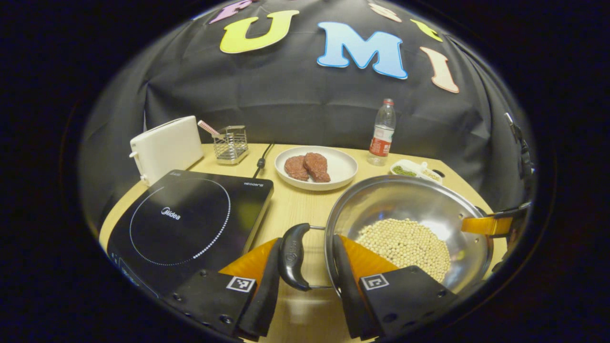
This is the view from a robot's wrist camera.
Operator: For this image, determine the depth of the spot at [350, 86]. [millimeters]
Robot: 452 millimeters.
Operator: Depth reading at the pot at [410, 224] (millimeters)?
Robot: 221 millimeters.
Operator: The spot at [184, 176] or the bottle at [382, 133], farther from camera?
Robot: The bottle at [382, 133].
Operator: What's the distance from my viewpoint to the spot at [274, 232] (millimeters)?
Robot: 236 millimeters.
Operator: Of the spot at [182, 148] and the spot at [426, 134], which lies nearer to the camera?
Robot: The spot at [182, 148].
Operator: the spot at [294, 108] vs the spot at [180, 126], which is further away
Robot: The spot at [294, 108].
